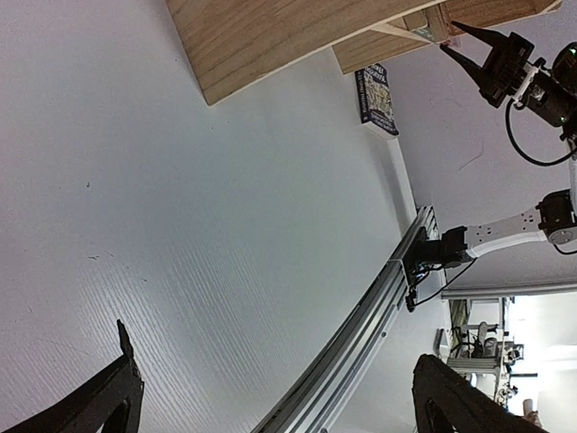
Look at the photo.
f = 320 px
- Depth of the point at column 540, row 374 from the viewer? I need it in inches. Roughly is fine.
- Measured from the camera, the point at column 540, row 374 is 132 in away.
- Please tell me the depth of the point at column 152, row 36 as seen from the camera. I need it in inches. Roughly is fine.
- The z-distance from the camera to the point at column 152, row 36 is 12 in.
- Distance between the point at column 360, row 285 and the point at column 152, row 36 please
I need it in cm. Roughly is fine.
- Measured point to point, the point at column 360, row 285 and the point at column 152, row 36 are 51 cm apart.
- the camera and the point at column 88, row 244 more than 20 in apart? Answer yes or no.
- no
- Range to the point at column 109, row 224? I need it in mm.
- From the lens, the point at column 109, row 224 is about 250 mm away.
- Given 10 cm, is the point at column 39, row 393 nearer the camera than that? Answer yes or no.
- no
